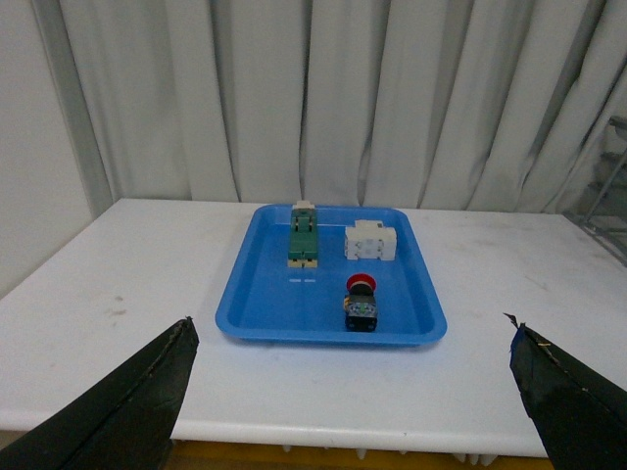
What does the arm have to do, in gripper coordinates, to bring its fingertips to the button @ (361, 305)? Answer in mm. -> 49 mm to the right, then 226 mm down, then 284 mm forward
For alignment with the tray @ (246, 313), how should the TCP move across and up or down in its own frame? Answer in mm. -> 92 mm to the left, then 254 mm down
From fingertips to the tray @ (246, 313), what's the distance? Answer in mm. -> 404 mm
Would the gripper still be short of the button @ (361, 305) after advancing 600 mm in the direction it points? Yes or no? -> no
